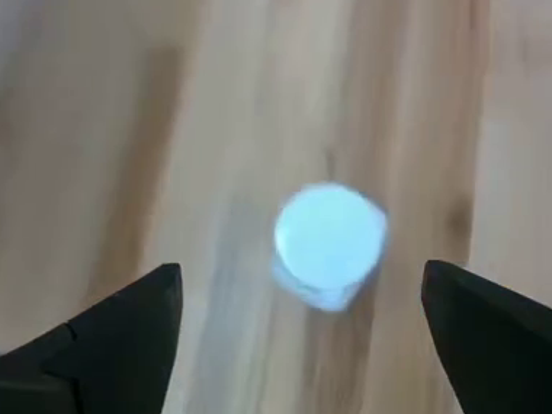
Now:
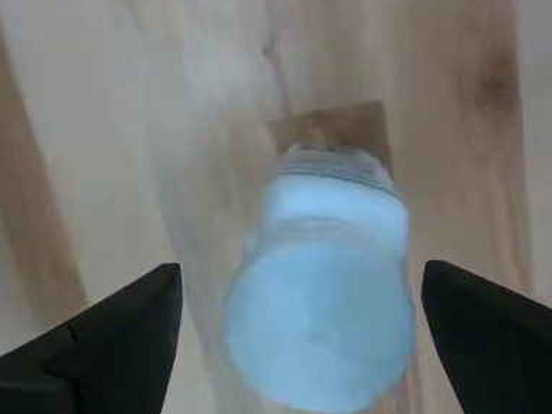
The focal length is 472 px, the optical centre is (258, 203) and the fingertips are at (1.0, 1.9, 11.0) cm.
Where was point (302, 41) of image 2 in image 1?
[352, 156]
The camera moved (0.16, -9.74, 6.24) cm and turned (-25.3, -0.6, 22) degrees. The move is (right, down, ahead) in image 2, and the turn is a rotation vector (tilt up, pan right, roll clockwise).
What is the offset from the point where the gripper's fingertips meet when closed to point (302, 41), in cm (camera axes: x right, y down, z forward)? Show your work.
In image 1: (352, 156)
Lens distortion: small
With the camera's turn undone = (352, 156) rotated by (25.3, 0.6, -22) degrees = (300, -117)
Shift in y = -117 − 41 = -158 px
Pixels from centre = -117 − 203 = -320 px
Depth = (focal length × move down − pixels from centre × move ahead) / shift = (472 × (-9.74) − (-320) × 6.24) / (-158) = (-4597.28 − (-1996.8)) / (-158) = -2600.48 / (-158) = 16.5 cm
Right of the camera = (x − centre x) × depth / focal length = (302 − 258) × 16.5 / 472 = 1.5 cm
Down from the camera = (y − centre y) × depth / focal length = (41 − 203) × 16.5 / 472 = -5.7 cm
From the fingertips = (right, down, depth) − fingertips = (1.5, -5.7, 16.5) − (1.0, 1.9, 11.0) = (0.5, -7.6, 5.5) cm
Would closing now pinch that exact spot? no
